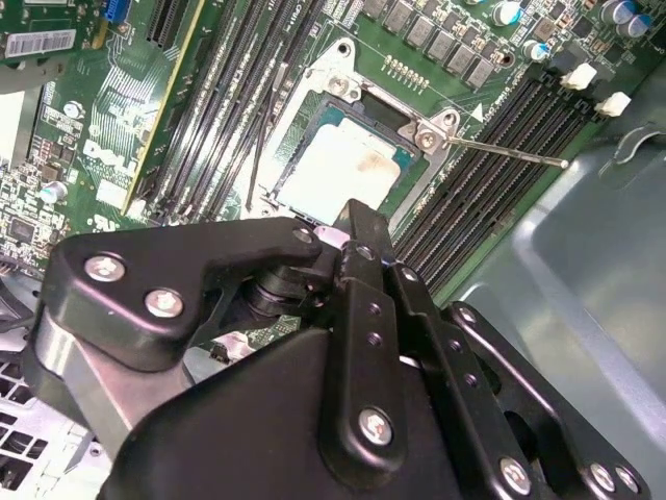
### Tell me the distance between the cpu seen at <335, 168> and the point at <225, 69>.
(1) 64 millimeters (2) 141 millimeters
1

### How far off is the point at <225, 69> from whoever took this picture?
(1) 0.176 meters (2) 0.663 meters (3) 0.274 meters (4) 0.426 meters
1

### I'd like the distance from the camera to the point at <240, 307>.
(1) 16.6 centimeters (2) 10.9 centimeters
2

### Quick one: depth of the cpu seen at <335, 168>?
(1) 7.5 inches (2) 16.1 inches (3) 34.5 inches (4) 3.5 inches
1

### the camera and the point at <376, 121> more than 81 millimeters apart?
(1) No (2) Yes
2

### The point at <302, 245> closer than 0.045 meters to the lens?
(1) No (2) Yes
1

